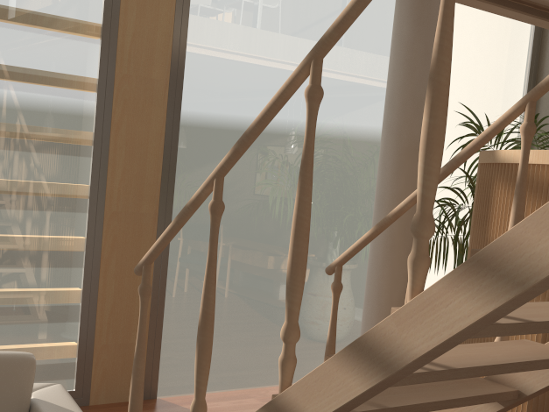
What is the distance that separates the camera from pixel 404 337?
5.72 feet

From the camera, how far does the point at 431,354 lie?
5.62ft

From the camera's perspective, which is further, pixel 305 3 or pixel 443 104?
pixel 305 3

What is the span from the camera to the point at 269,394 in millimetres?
5160

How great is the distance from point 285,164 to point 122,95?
51.1 inches

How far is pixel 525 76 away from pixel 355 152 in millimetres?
2005

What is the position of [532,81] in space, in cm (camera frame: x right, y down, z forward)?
(218, -104, 678)

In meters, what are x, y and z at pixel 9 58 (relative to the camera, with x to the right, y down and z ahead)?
(-1.41, -0.79, 4.07)

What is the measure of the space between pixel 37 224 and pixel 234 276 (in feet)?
4.63

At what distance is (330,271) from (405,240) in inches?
14.7

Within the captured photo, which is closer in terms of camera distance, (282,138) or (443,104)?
(443,104)

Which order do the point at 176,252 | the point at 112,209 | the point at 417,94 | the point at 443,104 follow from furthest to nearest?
1. the point at 176,252
2. the point at 112,209
3. the point at 417,94
4. the point at 443,104

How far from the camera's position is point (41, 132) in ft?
13.8

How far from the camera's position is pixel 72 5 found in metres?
4.26

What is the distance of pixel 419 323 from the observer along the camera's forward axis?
1713 mm

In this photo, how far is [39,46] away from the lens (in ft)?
13.7

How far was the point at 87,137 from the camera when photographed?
14.4ft

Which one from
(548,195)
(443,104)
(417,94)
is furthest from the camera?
(417,94)

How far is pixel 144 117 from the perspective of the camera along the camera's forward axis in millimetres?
4581

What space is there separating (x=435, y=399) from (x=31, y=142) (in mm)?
2732

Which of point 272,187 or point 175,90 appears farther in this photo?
point 272,187

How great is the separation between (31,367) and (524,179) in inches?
72.6

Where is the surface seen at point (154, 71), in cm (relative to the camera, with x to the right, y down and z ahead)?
(-71, -80, 460)
